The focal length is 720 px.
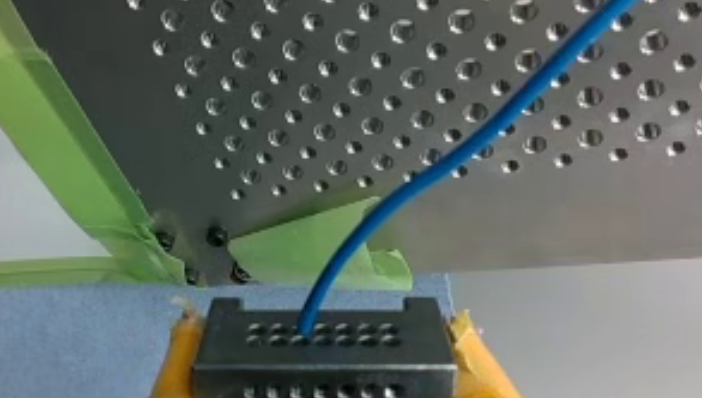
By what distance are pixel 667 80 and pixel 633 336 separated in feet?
0.83

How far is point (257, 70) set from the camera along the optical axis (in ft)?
0.91

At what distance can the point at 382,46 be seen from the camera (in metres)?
0.27

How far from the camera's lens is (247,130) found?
0.30 meters

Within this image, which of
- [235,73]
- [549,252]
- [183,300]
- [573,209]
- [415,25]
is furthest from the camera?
[183,300]

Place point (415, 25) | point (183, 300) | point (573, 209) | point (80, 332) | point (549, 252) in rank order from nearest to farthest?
point (415, 25) → point (573, 209) → point (549, 252) → point (183, 300) → point (80, 332)

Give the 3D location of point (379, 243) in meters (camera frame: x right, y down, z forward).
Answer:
(0.014, 0.021, 0.348)

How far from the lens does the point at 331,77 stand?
0.908 feet

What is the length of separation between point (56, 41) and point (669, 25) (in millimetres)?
220

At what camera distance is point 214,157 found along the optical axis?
0.32 m

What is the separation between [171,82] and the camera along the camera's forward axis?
0.29 meters

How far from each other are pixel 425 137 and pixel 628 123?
0.247 ft

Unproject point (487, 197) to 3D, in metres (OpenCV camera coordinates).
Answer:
(0.059, 0.000, 0.316)

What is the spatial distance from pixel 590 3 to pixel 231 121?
0.14 m

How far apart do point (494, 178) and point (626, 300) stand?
0.623 ft

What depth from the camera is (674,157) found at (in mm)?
288

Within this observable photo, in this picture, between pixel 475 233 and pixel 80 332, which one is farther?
pixel 80 332

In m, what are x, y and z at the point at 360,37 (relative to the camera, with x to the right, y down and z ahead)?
(0.003, -0.058, 0.263)

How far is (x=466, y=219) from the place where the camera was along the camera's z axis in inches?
12.92

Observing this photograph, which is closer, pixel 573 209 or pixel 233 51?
pixel 233 51

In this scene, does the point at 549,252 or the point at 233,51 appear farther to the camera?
the point at 549,252

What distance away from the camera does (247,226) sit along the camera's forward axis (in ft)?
1.15

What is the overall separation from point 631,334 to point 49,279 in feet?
1.19
